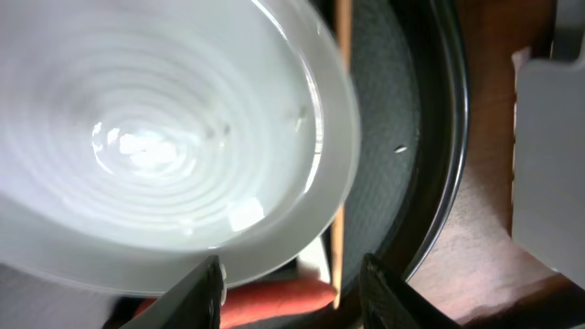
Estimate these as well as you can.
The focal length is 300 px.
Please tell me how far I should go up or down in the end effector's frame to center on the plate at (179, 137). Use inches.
0.8 inches up in the wrist view.
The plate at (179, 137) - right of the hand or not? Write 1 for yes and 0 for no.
0
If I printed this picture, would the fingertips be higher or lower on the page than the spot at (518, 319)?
The fingertips are higher in the picture.
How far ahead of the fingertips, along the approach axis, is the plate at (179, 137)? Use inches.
About 2.7 inches along the axis.
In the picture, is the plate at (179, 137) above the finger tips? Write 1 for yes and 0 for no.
1.
